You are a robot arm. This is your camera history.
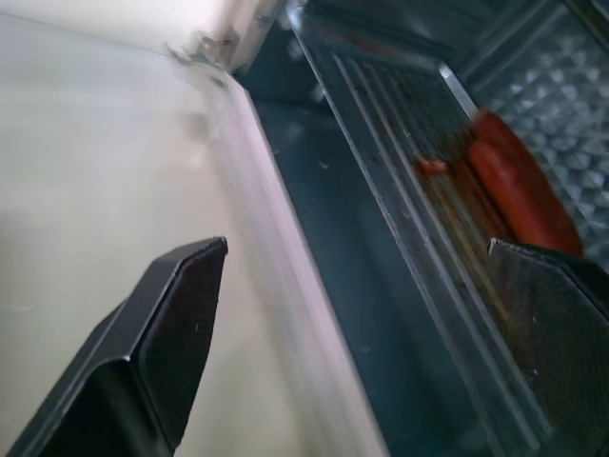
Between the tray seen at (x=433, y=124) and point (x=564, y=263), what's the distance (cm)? Approx. 25.4cm
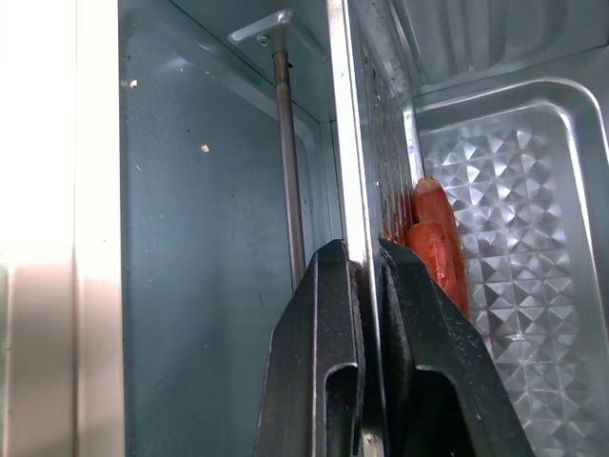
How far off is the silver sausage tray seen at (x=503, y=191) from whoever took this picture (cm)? Approx. 22.4cm
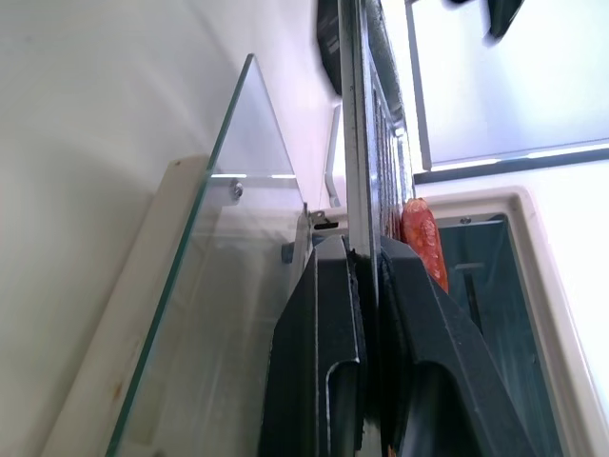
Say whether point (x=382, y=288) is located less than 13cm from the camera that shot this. Yes
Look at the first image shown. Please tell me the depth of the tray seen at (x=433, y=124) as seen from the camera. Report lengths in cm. Approx. 30.6cm
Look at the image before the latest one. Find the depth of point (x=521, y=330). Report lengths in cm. Approx. 20.8cm
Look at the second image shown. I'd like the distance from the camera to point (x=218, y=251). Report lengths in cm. Approx. 16.0cm
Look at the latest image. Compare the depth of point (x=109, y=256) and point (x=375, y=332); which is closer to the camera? Point (x=375, y=332)
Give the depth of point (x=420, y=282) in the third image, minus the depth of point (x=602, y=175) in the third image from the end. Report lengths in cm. -22.6cm
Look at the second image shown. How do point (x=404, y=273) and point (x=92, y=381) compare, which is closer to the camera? Point (x=404, y=273)
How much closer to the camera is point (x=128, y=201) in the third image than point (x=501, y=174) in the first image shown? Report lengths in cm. 11.0cm
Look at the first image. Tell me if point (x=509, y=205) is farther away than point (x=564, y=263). Yes
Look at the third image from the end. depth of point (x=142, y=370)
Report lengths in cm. Approx. 6.0cm
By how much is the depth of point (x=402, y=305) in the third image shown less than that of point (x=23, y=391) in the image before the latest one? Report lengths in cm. 2.0cm
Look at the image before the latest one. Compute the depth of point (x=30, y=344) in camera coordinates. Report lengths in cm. Approx. 8.5cm
